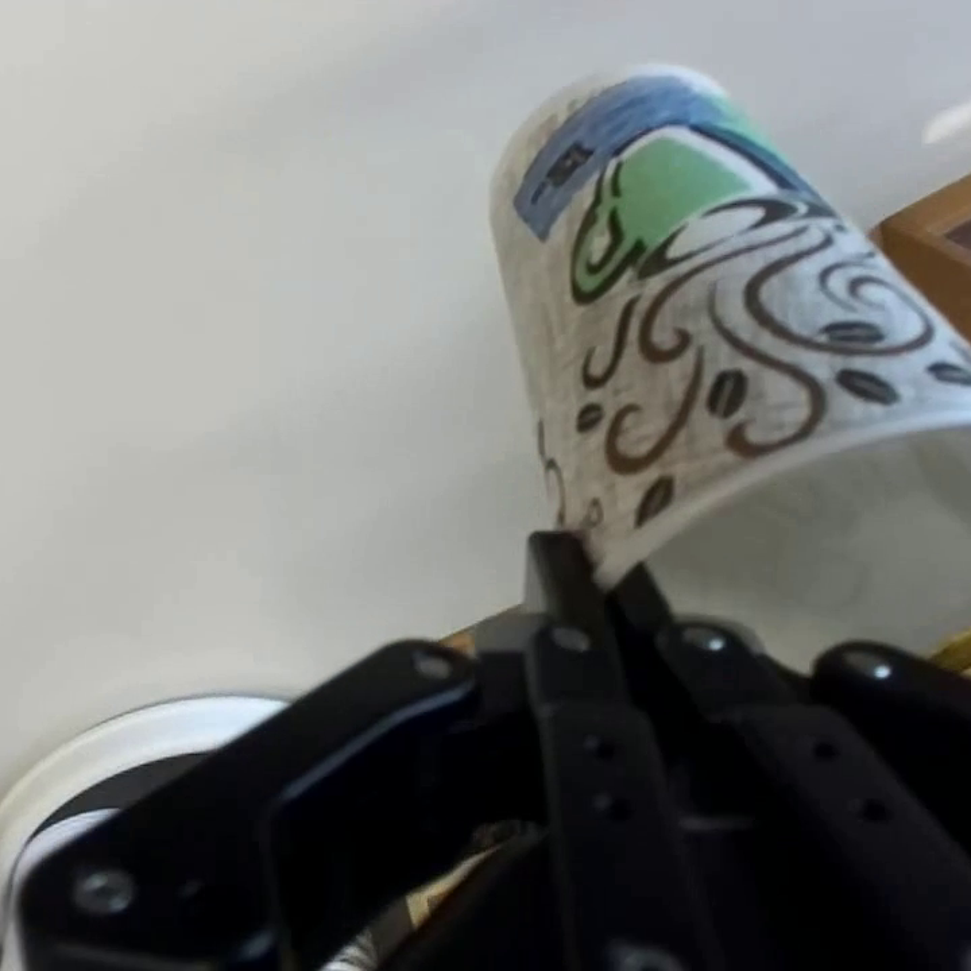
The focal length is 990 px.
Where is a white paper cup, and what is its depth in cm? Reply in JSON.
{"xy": [799, 456], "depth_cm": 12.6}
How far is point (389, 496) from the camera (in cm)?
47.6
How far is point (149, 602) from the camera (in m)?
0.478
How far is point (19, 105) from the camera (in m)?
0.347
